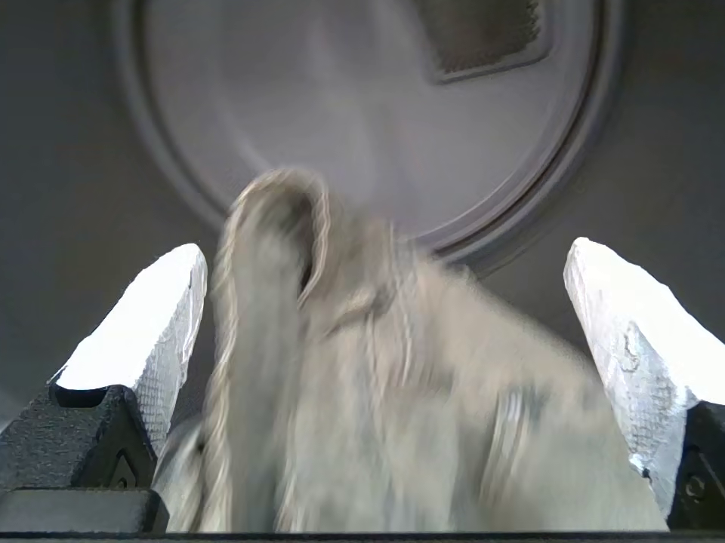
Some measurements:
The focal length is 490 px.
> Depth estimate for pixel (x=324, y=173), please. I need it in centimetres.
approximately 76.3 centimetres
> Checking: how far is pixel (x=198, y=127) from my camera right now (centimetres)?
approximately 73.1 centimetres
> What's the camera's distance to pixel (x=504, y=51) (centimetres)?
approximately 66.4 centimetres
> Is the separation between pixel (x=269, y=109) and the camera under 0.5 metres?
nope
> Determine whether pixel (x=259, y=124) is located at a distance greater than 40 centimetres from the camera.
yep
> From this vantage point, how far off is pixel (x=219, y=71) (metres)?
approximately 0.714 metres
